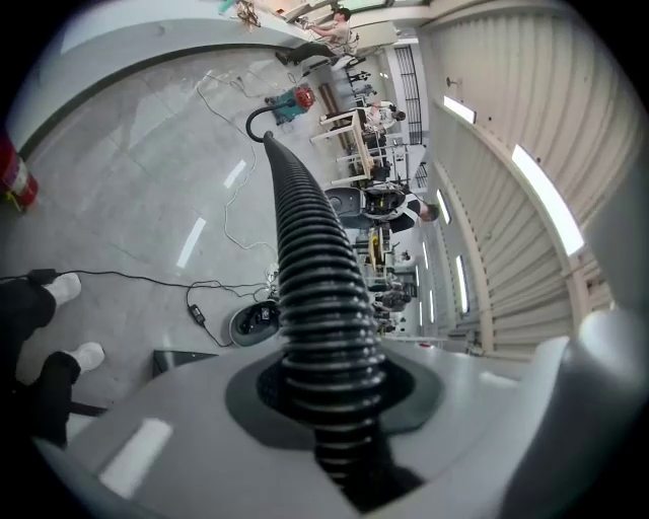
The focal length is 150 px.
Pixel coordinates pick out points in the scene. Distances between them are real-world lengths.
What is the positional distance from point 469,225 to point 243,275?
13.312 feet

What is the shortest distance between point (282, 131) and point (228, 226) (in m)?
1.353

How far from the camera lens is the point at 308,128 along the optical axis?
1.969 metres

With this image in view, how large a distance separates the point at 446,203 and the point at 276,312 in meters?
4.709

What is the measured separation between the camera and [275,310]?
1137 millimetres

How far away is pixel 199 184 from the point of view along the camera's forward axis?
2.365ft

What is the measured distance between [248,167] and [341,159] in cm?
260.7

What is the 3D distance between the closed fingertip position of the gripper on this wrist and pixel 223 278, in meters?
1.039

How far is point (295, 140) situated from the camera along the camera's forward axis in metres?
1.665

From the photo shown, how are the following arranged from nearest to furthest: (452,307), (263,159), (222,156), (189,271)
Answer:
1. (189,271)
2. (222,156)
3. (263,159)
4. (452,307)

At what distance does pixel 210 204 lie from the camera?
80.4 cm

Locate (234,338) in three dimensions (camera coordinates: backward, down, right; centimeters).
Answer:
(-85.1, 51.7, -61.1)

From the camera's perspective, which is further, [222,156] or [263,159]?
[263,159]

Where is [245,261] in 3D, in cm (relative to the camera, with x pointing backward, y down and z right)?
(-106.0, 1.1, -60.9)

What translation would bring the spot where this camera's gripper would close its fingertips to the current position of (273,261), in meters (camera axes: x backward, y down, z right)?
(-1.224, -0.041, -0.499)

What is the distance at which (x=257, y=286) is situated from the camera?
3.748 feet

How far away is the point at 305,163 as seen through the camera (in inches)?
74.54

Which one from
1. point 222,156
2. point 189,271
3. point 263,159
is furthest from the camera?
point 263,159

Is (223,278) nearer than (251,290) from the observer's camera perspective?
Yes

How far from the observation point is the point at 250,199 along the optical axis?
1116mm

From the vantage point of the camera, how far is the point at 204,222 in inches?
30.45

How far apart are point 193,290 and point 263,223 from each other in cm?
75.7

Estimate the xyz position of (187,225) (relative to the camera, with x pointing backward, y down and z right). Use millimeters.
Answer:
(-675, -193, -795)

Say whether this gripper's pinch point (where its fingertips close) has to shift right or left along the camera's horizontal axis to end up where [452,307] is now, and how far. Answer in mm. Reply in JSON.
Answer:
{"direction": "right", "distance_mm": 3561}

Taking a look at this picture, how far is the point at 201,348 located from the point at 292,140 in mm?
2242

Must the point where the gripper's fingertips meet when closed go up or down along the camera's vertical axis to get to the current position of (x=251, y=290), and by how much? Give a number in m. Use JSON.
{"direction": "down", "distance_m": 0.183}
